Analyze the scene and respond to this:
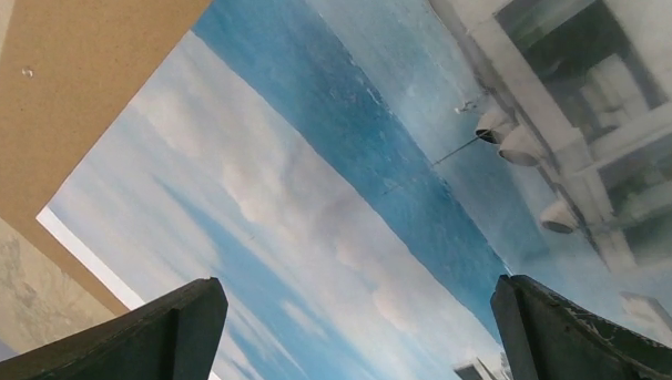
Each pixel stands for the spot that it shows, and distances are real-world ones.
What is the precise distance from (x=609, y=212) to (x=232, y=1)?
130 mm

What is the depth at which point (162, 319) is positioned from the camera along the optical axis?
0.111 m

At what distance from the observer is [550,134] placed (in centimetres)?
12.9

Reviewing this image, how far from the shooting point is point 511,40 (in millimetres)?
122

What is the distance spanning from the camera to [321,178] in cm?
17.0

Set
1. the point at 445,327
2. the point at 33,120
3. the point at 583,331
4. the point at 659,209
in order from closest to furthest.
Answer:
the point at 583,331, the point at 659,209, the point at 445,327, the point at 33,120

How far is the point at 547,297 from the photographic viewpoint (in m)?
0.114

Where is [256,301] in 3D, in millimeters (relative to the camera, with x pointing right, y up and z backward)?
(-35, -50, -217)

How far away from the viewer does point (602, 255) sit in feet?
0.454

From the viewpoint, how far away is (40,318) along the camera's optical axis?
31.9 cm

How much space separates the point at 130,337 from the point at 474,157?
10.1 centimetres

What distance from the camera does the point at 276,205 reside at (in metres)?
0.184

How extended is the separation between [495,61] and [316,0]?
54 millimetres

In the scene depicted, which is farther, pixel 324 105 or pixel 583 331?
pixel 324 105

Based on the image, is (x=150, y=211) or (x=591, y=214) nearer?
(x=591, y=214)

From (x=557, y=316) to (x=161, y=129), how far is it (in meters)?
0.154

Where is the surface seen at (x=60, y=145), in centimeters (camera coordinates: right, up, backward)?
(-12.0, 1.9, -22.3)

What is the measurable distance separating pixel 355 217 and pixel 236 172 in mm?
49

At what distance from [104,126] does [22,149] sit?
0.060 metres

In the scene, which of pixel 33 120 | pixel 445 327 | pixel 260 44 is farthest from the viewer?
pixel 33 120

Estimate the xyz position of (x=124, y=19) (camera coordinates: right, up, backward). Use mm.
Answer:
(-72, 59, -174)

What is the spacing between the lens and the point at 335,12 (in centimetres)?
14.0

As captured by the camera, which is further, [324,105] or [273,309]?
[273,309]
